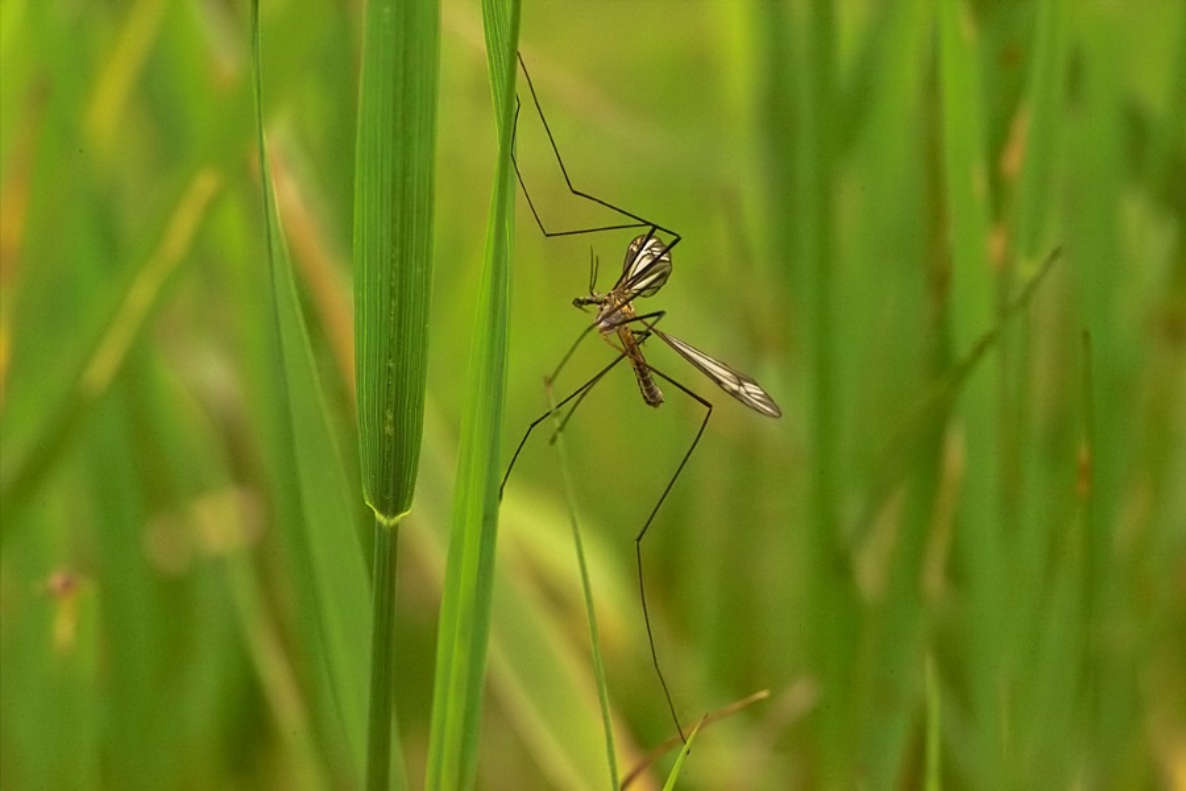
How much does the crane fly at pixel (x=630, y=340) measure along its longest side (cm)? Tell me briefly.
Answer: Best guess, 6.8 cm.
